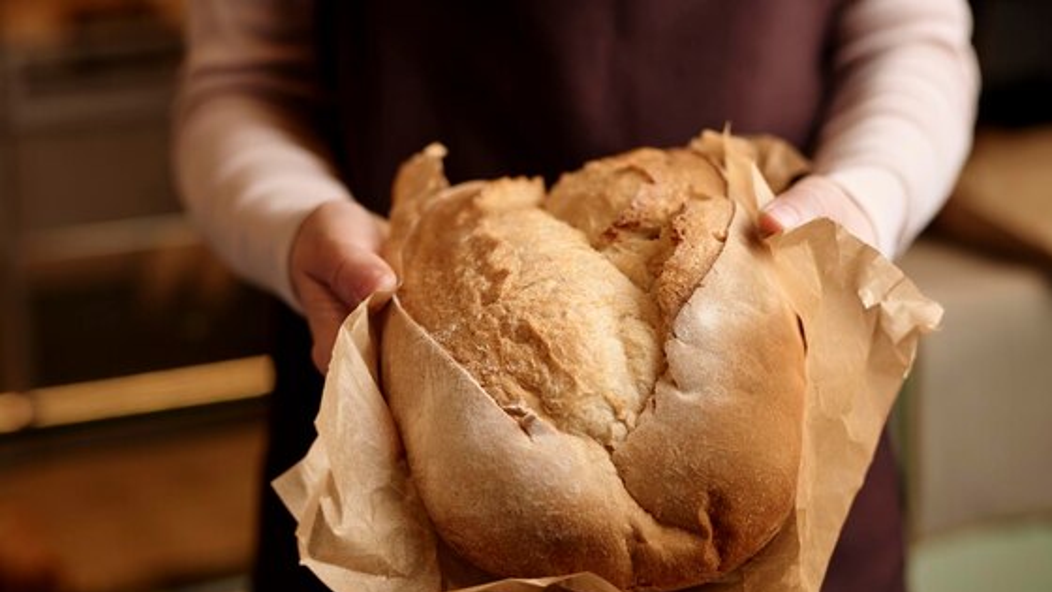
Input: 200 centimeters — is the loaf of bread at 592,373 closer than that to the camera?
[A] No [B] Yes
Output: [B] Yes
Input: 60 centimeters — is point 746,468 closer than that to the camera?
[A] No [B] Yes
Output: [A] No
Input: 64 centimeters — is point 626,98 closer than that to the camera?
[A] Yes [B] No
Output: [B] No
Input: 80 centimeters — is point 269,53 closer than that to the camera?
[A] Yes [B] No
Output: [B] No
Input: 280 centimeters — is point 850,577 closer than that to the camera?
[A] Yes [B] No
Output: [A] Yes
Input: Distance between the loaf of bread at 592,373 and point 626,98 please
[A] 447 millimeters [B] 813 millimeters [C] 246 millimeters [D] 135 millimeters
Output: [C] 246 millimeters
